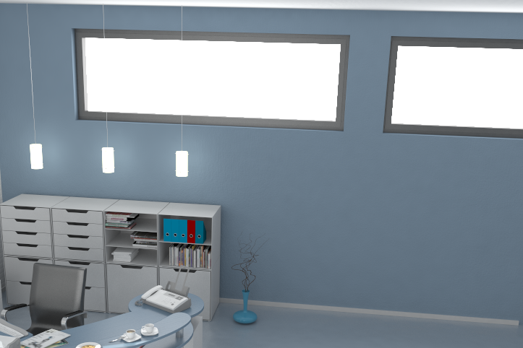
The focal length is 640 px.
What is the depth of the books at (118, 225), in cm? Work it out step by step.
Opposite edges: (105, 224), (135, 224)
Real size ≈ 31.5 cm
Size in the image = 135 - 105 = 30 px
Depth = focal length · real size / size in the image = 640 · 31.5 / 30 = 672.0 cm
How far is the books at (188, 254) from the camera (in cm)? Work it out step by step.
Opposite edges: (188, 245), (189, 266)
Real size ≈ 22.5 cm
Size in the image = √((189 - 188)² + (266 - 245)²) = 21 px
Depth = focal length · real size / size in the image = 640 · 22.5 / 21 = 685.7 cm
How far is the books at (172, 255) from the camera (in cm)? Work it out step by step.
Opposite edges: (172, 245), (171, 266)
Real size ≈ 22.5 cm
Size in the image = √((172 - 171)² + (266 - 245)²) = 21 px
Depth = focal length · real size / size in the image = 640 · 22.5 / 21 = 685.7 cm
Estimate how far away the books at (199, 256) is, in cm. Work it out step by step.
Opposite edges: (198, 245), (199, 267)
Real size ≈ 22.9 cm
Size in the image = √((199 - 198)² + (267 - 245)²) = 22 px
Depth = focal length · real size / size in the image = 640 · 22.9 / 22 = 666.2 cm
